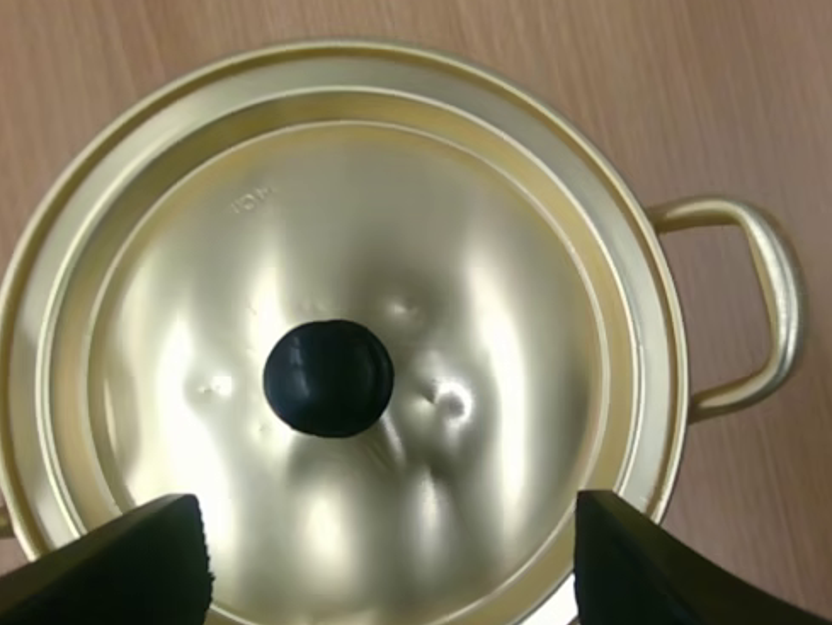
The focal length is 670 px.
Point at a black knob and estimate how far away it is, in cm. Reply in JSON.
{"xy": [330, 366], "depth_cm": 14.9}
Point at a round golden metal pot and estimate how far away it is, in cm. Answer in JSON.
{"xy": [387, 188], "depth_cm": 17.1}
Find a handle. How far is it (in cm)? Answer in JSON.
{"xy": [708, 212], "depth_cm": 16.3}
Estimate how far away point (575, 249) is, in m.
0.168
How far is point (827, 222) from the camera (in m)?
0.244
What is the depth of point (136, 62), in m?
0.237
